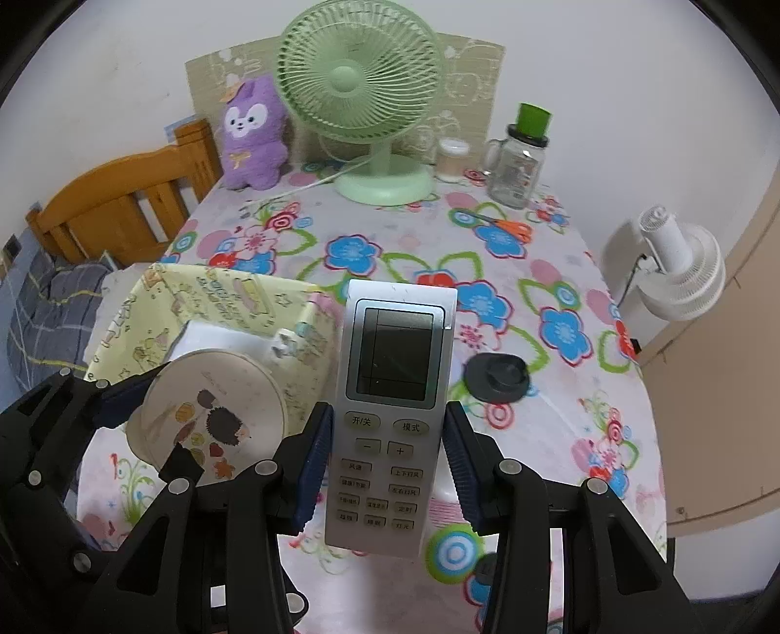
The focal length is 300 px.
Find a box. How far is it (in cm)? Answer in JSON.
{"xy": [215, 298], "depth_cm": 24.5}
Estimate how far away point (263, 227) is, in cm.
40.5
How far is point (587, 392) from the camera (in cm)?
27.8
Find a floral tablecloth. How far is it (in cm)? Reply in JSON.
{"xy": [488, 273], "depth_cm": 36.5}
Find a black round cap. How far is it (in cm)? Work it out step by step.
Position in the image: (496, 377)
Opposite edges: (496, 353), (496, 405)
Size in pixels = 405 - 353 = 52 px
Actual size ~ 5.0 cm
Distance from the camera = focal length * actual size / size in pixels = 300 * 5.0 / 52 = 28.8 cm
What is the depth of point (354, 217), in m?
0.419
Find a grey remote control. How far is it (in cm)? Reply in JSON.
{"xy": [395, 390], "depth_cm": 11.3}
